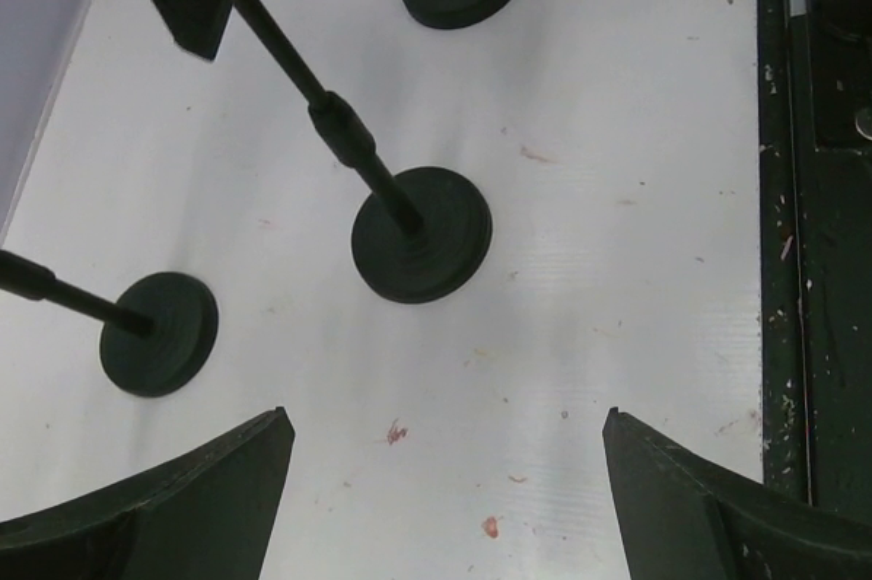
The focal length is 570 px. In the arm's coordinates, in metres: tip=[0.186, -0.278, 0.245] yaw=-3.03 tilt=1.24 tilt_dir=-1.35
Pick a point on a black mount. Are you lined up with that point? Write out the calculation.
Black mount: at (161, 328)
Spot straight below the gripper: (569, 505)
Gap right in the picture ≈ -0.322 m
Gap up in the picture ≈ 0.147 m
Picture right, in the arm's axes = (cos(yaw), sin(yaw)) = (cos(-3.03), sin(-3.03)) = (-0.994, -0.111)
Picture up, in the arm's axes = (-sin(yaw), cos(yaw)) = (0.111, -0.994)
Move = gap right × picture right + gap up × picture up = -0.322 × (-0.994, -0.111) + 0.147 × (0.111, -0.994) = (0.336, -0.110) m
Target = tip + move = (0.186, -0.278) + (0.336, -0.110) = (0.522, -0.388) m
Distance to move = √(0.336² + (-0.110)²) = 0.354 m
Lined up (within 0.02 m)? 0.354 ≥ 0.02, so no
